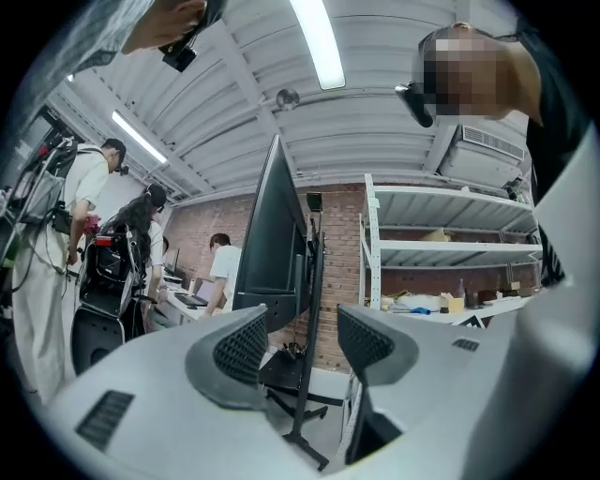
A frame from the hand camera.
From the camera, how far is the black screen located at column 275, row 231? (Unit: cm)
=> Close to 45 centimetres.
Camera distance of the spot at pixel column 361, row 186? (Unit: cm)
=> Depth: 171 centimetres.
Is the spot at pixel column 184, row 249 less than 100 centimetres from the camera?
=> No.
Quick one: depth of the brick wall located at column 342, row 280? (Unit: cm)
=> 137 centimetres or so.
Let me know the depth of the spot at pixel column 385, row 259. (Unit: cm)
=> About 102 centimetres from the camera.
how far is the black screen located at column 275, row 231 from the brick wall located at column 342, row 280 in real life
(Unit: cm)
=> Around 113 centimetres, point to point.
